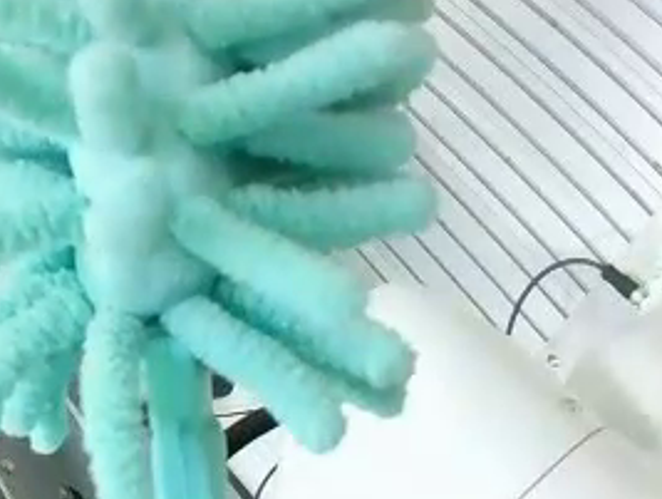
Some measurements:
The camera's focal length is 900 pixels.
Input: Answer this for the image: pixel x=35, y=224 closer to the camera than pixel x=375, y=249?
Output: Yes
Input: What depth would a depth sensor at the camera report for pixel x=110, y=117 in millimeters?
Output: 92 mm
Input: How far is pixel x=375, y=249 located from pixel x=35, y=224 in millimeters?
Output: 773 mm
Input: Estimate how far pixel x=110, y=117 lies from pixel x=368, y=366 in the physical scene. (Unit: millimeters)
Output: 40 mm
